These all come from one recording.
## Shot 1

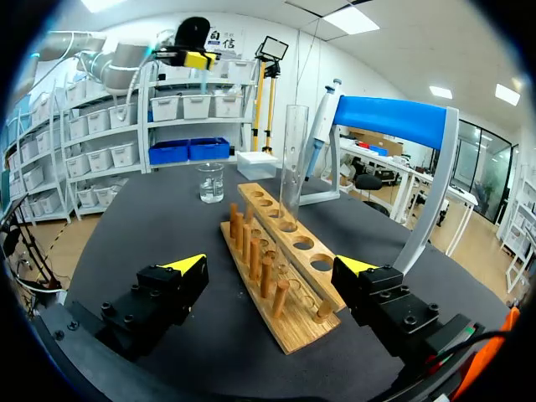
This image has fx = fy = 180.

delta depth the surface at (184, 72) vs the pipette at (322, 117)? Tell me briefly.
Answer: 935 millimetres, approximately.
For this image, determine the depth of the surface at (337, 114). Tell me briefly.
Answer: Looks like 320 millimetres.
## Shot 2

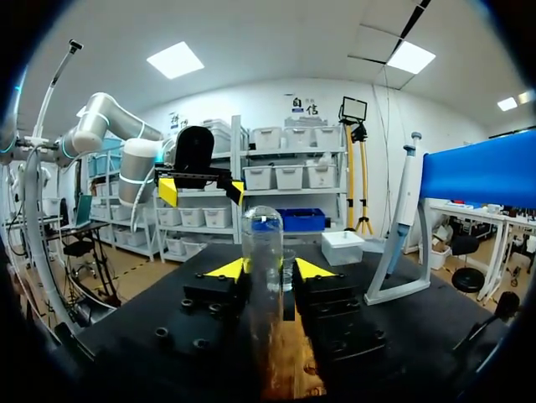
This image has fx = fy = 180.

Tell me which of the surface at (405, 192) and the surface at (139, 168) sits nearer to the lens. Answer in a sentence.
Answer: It looks like the surface at (405, 192) is nearer.
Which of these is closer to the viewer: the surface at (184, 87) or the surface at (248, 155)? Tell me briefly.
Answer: Going with the surface at (248, 155).
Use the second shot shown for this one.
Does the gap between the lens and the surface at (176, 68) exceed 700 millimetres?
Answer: Yes
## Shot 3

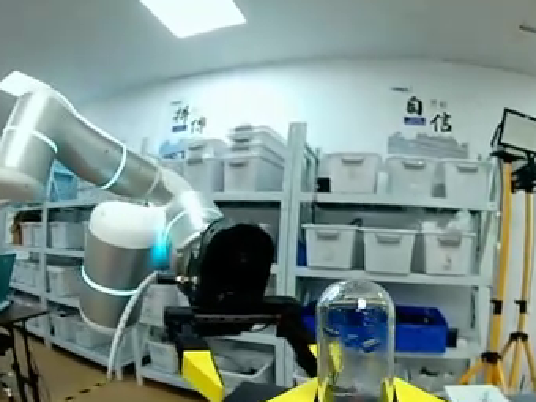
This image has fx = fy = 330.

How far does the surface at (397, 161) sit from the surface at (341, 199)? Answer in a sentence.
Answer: I get 383 millimetres.
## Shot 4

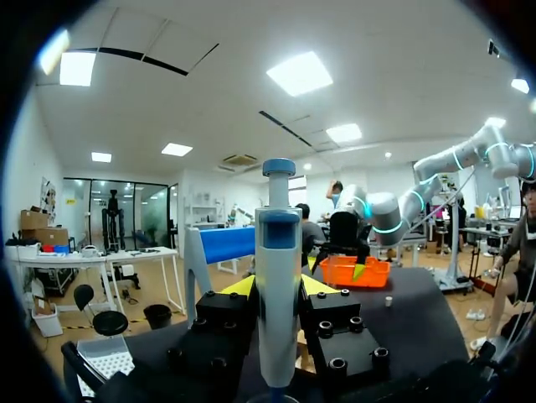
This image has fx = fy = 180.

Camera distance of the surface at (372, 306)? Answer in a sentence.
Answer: It's 433 millimetres away.
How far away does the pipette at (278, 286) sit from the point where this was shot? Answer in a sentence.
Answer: It's roughly 87 millimetres from the lens.
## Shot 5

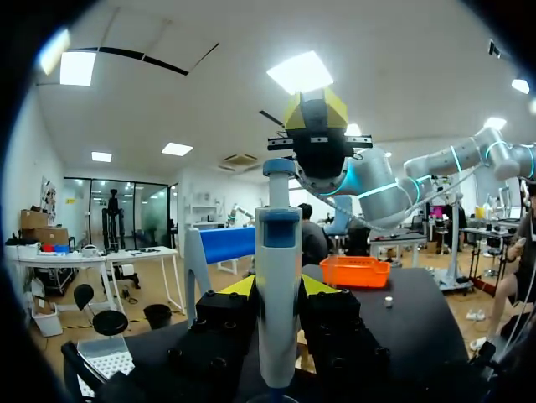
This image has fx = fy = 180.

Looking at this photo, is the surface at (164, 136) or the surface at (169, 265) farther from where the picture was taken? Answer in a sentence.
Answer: The surface at (169, 265) is the farther one.
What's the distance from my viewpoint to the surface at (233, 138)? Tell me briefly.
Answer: Depth: 3198 millimetres.
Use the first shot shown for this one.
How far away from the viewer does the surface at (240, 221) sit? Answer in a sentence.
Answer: It's about 232 millimetres away.
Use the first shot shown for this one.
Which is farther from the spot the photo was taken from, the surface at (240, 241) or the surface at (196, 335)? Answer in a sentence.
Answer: That would be the surface at (240, 241).
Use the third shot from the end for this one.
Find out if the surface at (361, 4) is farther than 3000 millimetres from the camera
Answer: No
